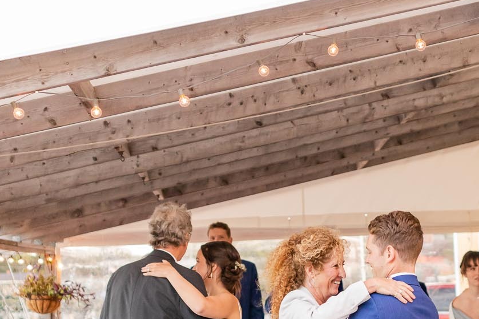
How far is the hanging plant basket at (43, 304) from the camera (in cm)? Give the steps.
Endpoints: (25, 301), (61, 304)
Actual size ≈ 35.6 cm
Size in the image = √((61 − 25)² + (304 − 301)²) = 36 px
Focal length ≈ 990 px
Distance = focal length × actual size ÷ size in the image = 990 × 35.6 ÷ 36 = 979.0 cm
